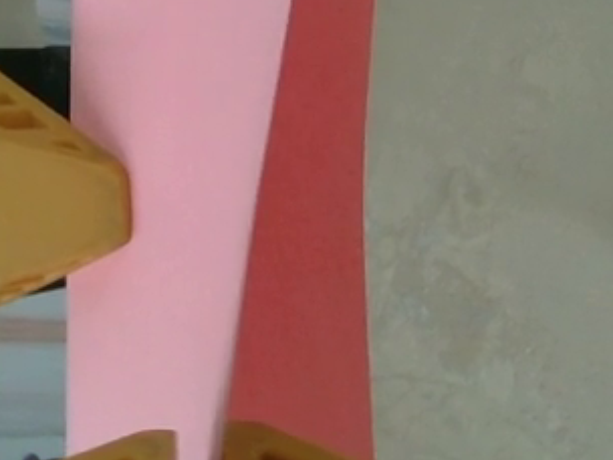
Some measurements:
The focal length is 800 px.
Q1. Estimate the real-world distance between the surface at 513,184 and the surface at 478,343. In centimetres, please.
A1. 6.7 cm

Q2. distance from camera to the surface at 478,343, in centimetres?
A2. 34.4 cm

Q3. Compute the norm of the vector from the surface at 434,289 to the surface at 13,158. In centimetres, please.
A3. 25.7 cm

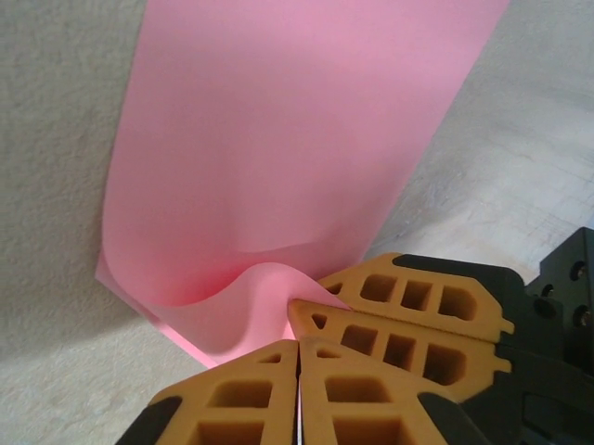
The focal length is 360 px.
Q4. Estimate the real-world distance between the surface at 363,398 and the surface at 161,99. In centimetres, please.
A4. 7.0 cm

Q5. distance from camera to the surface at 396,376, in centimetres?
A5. 6.9 cm

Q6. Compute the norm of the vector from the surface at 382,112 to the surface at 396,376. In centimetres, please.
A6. 7.3 cm

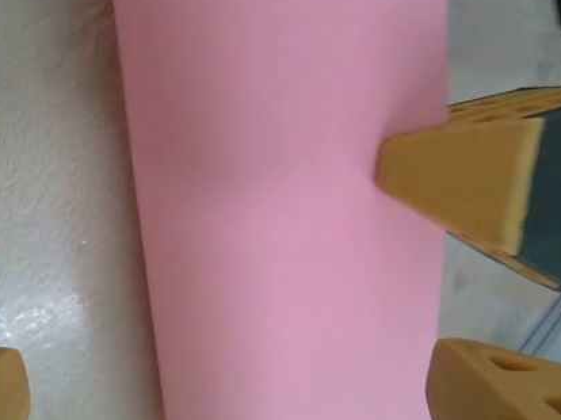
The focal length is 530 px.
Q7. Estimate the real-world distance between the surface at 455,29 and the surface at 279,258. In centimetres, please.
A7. 21.5 cm

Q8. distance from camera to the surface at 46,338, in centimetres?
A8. 13.5 cm

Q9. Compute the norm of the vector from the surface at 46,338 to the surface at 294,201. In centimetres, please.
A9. 7.4 cm

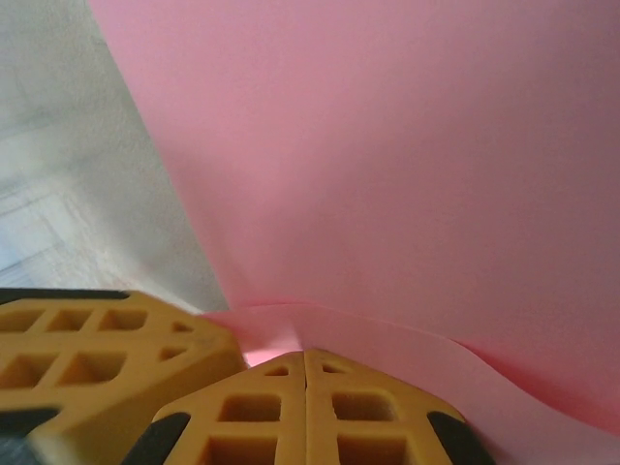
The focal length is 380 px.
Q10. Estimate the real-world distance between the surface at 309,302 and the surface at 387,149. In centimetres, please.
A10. 4.2 cm

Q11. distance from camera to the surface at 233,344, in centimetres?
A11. 8.8 cm

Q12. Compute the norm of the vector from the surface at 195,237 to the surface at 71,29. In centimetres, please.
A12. 6.0 cm

